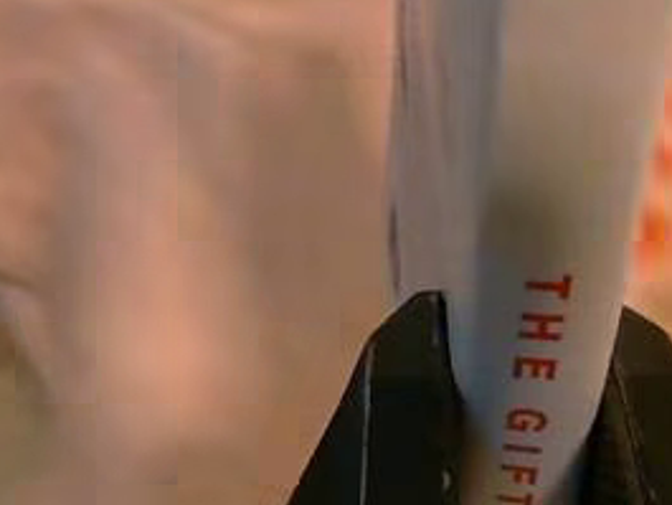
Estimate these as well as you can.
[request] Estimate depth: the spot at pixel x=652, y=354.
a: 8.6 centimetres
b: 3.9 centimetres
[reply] a
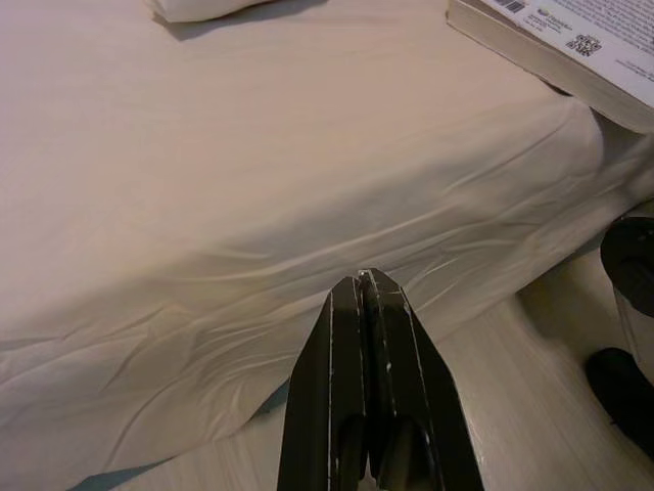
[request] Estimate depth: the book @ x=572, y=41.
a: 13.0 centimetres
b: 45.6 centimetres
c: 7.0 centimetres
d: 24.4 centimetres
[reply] d
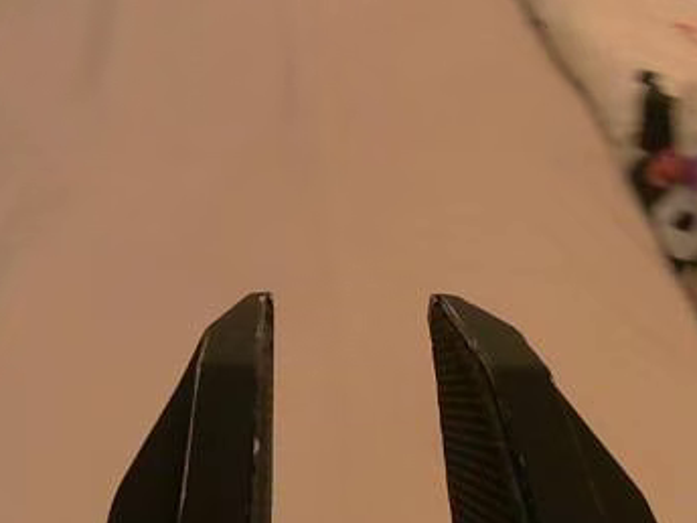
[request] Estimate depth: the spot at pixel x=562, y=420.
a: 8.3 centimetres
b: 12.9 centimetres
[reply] a
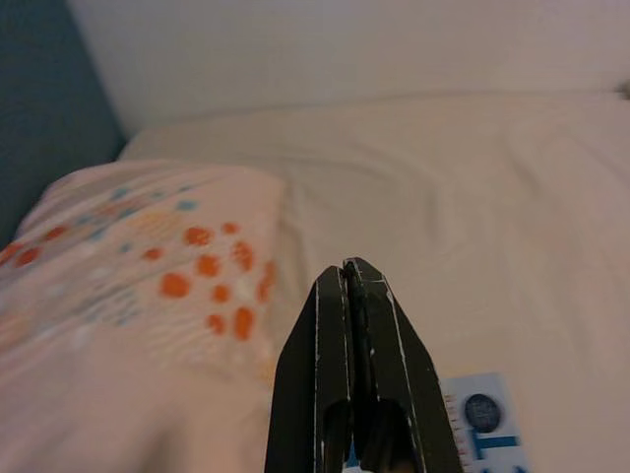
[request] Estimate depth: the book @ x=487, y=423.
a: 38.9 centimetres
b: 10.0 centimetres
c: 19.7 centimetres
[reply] a
